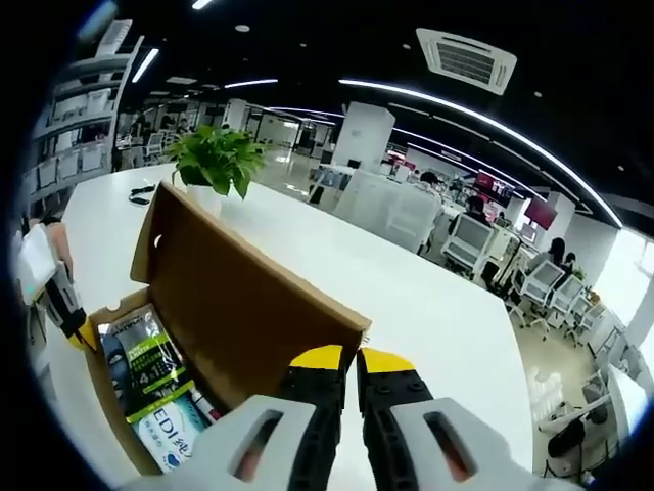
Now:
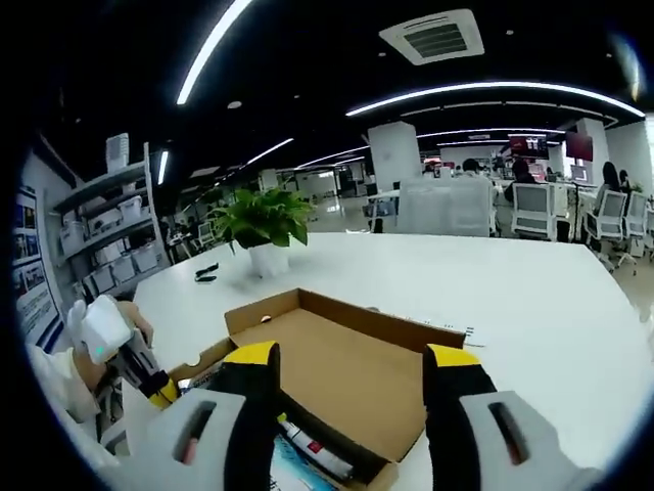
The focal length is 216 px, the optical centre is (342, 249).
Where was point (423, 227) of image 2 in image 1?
[359, 217]
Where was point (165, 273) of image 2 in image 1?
[103, 181]
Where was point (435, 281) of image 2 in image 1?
[351, 276]
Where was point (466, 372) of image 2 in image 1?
on the gripper
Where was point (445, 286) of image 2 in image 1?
[358, 285]
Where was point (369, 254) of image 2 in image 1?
[299, 225]
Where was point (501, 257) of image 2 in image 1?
[420, 276]
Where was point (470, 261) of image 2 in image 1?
[390, 268]
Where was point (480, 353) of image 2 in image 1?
hidden
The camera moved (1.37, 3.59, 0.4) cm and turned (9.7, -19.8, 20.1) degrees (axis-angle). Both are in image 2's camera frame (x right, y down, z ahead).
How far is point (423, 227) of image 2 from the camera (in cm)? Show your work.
In image 1: (359, 217)
Lens distortion: small
Without the rotation = (359, 217) rotated by (-9.7, 19.8, -20.1) degrees = (430, 234)
Parallax in x = 430 − 423 = 7 px, too small to triangulate
Depth by eye ≈ 94.0 cm
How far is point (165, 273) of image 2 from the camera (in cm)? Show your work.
In image 1: (103, 181)
Lens distortion: too large to triangulate
Depth by eye ≈ 70.4 cm
